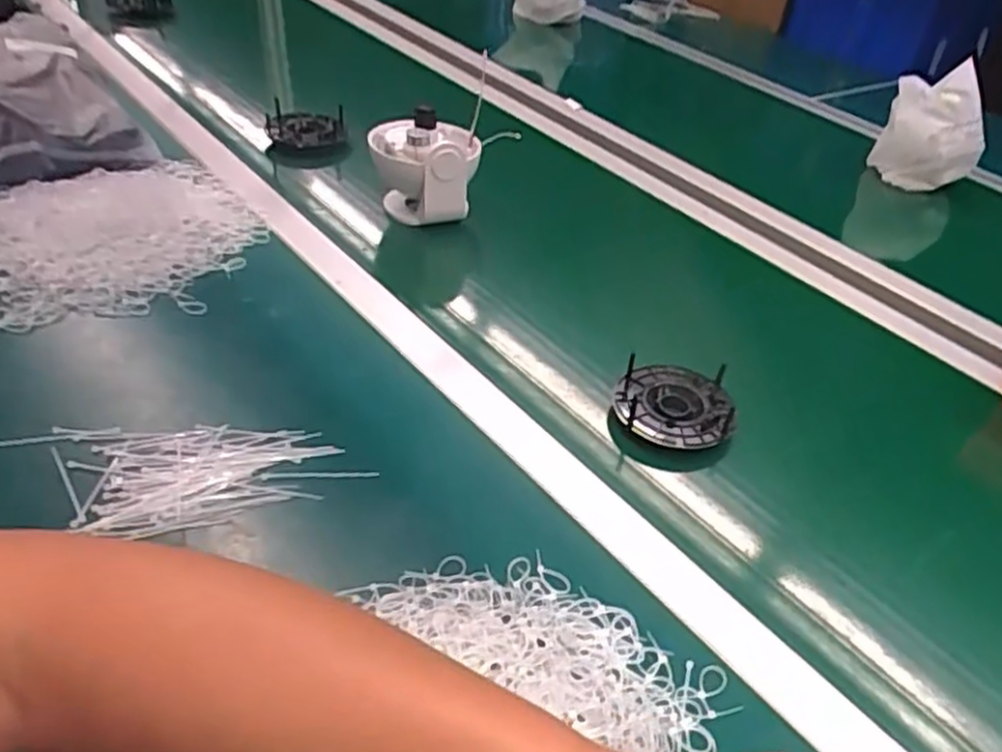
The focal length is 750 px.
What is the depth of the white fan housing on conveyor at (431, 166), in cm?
82.8
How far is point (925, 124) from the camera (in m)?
1.02
